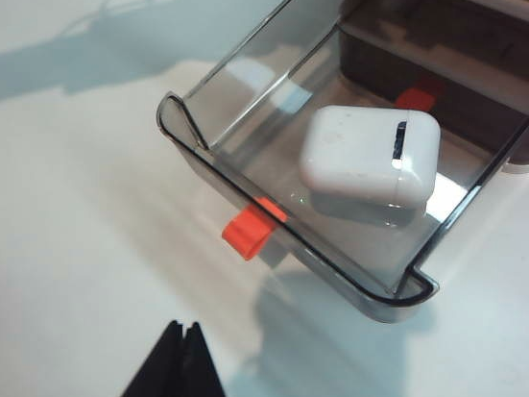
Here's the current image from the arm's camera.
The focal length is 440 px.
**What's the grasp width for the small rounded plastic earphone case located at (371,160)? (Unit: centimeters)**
5.5 centimeters.

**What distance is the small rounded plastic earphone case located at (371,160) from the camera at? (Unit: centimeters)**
17.8 centimeters.

